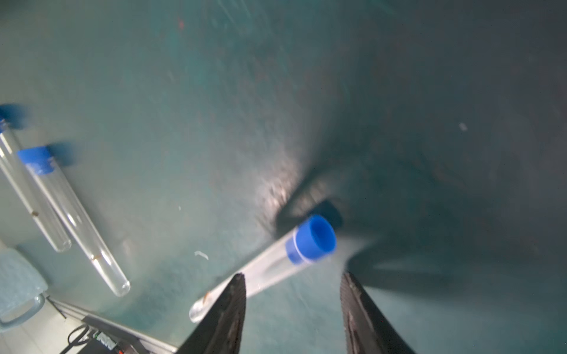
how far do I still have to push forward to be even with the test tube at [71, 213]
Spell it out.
nine centimetres
